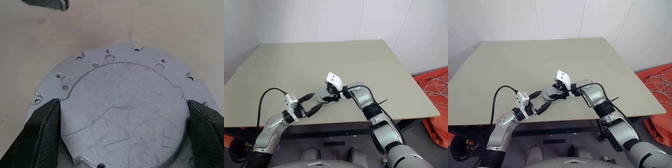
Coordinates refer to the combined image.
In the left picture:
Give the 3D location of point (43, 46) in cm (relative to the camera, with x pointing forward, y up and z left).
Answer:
(17.3, 2.8, 5.2)

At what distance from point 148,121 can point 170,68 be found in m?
0.031

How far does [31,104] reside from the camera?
104 millimetres

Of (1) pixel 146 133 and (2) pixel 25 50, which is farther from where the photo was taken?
(2) pixel 25 50

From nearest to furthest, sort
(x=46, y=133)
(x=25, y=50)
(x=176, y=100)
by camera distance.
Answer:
(x=46, y=133) < (x=176, y=100) < (x=25, y=50)

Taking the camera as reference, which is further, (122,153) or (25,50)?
(25,50)

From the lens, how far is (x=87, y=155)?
0.088 m

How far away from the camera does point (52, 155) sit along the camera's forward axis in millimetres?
83

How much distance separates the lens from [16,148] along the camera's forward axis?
0.071 meters

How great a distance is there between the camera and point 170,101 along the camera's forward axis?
103 millimetres

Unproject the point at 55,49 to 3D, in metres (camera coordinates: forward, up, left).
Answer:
(0.173, 0.026, 0.042)

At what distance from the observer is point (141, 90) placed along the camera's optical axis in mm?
105

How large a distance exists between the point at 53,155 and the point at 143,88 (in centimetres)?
4.7

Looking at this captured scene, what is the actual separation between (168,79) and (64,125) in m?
0.052

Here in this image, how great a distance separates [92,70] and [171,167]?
5.3cm

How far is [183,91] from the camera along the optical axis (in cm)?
10.8

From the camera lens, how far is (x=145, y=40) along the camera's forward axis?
0.605 ft
